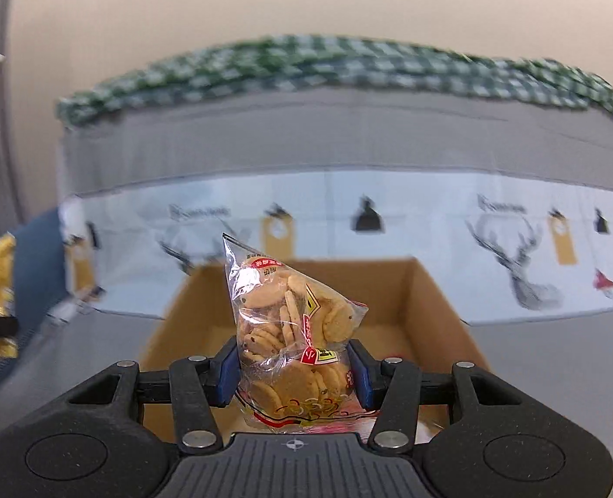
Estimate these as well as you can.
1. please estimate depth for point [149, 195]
About 0.609 meters.
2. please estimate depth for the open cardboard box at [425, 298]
About 0.355 meters.
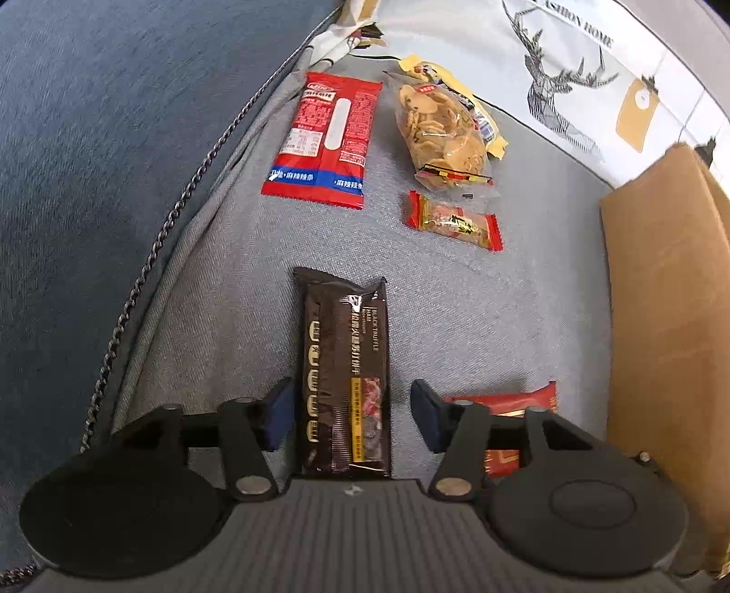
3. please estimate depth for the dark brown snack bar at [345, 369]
About 0.156 meters.
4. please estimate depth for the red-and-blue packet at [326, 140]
About 0.215 meters.
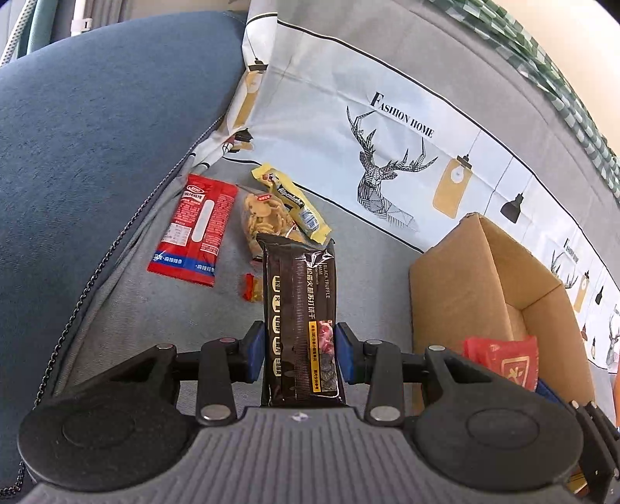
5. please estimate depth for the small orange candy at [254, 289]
About 0.264 meters.
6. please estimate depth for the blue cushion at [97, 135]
About 0.134 meters.
